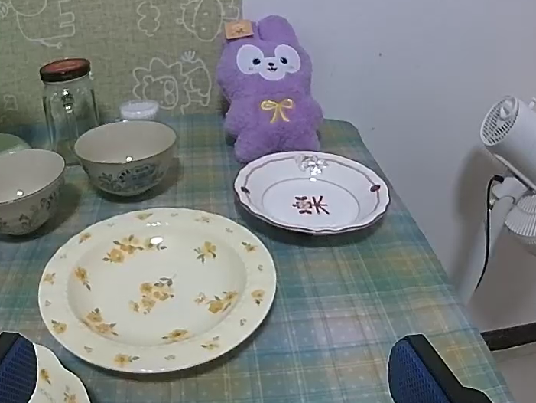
Is the 29 centimetres opening of the gripper wide enough for the white scalloped plate near (293, 190)?
Yes.
In image coordinates, must the purple plush toy move up or down to reach the white scalloped plate near (293, 190)?
down
